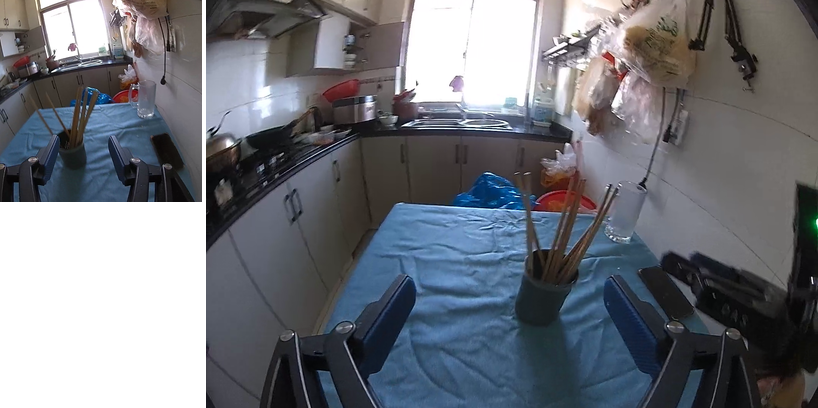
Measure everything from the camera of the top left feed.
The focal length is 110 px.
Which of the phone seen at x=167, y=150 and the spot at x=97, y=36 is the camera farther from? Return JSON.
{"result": "spot at x=97, y=36"}

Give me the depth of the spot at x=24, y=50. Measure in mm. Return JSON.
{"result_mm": 1687}

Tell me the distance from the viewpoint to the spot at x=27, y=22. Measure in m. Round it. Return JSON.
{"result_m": 1.41}

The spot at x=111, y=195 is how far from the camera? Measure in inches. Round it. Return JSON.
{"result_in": 8}

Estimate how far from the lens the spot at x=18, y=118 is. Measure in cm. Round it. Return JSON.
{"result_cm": 110}

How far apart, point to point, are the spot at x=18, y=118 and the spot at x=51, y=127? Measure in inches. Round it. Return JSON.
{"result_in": 39}

